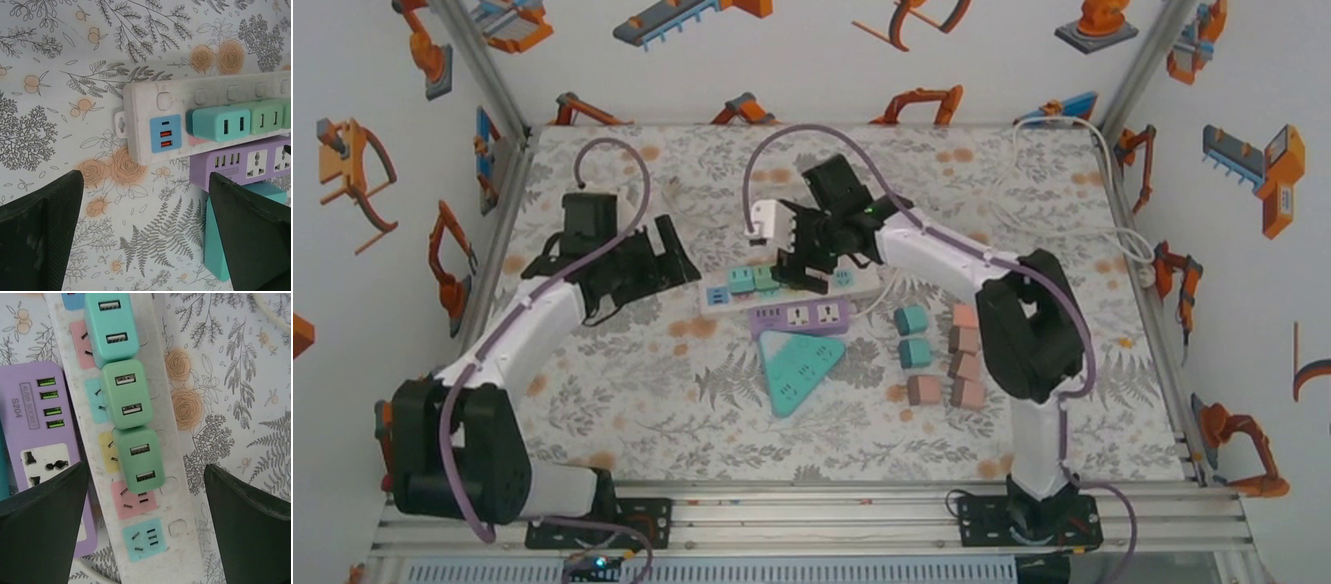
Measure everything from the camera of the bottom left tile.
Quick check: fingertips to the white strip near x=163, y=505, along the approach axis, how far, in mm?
7 millimeters
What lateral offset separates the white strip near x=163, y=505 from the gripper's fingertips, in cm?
Right by 1.4 centimeters
